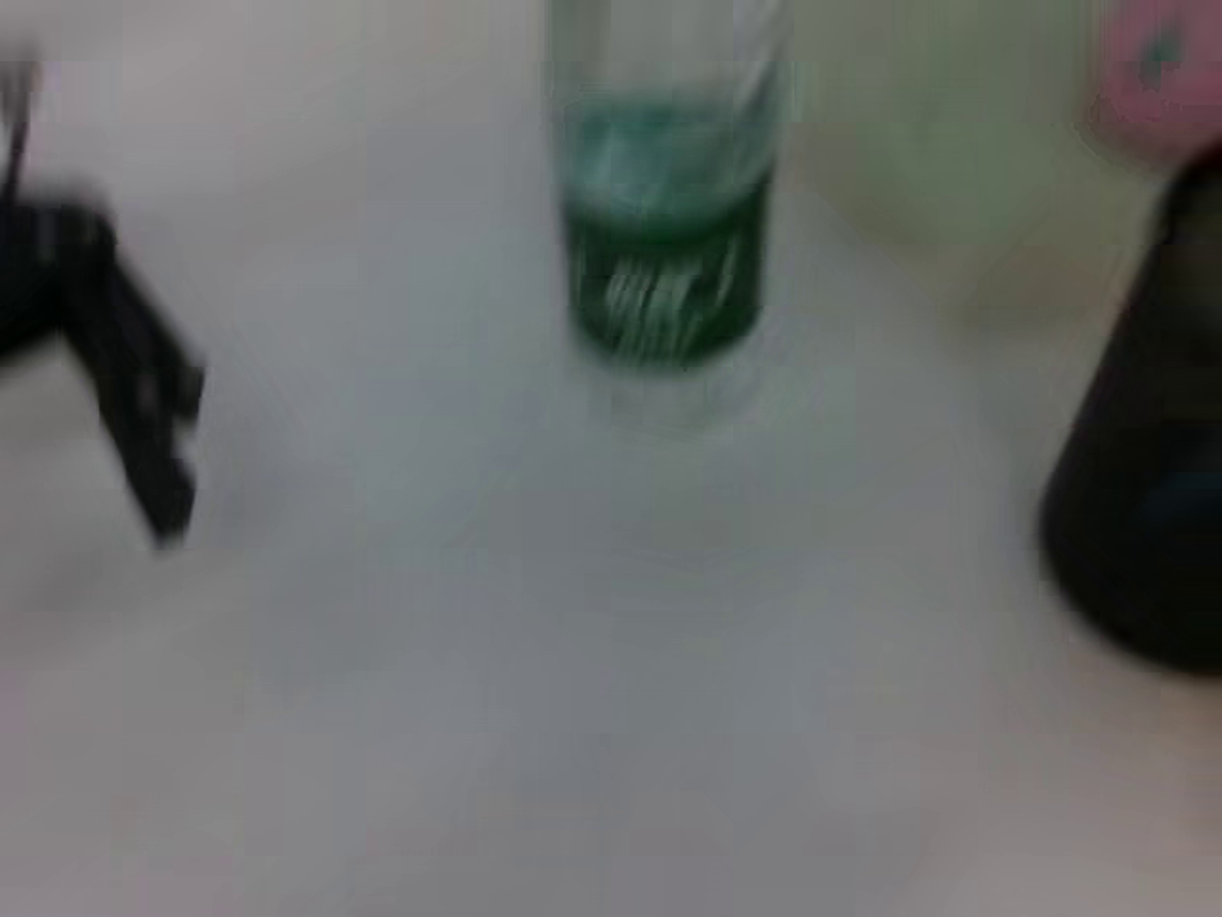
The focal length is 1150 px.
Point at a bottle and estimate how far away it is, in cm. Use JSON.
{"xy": [663, 86], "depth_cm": 26.9}
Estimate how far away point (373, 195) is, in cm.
43.0
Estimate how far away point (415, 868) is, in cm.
28.5
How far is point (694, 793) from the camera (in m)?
0.29
